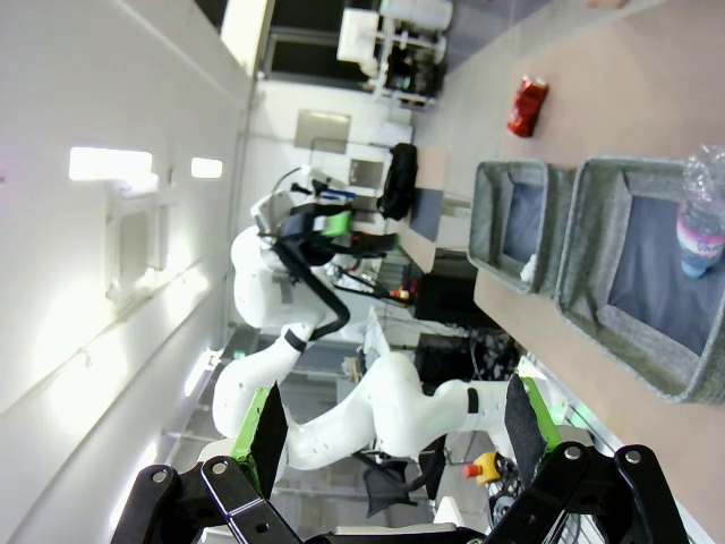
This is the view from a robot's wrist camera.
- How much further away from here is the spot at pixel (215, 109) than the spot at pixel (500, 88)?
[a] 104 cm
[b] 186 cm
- [a]
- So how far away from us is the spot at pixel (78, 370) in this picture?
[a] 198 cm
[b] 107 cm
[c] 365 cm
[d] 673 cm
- [a]
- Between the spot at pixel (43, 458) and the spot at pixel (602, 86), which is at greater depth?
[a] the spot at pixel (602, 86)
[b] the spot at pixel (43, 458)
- [b]
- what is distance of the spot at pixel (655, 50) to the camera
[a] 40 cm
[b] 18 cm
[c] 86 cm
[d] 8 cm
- [a]
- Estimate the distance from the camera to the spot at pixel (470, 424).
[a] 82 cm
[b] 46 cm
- [a]
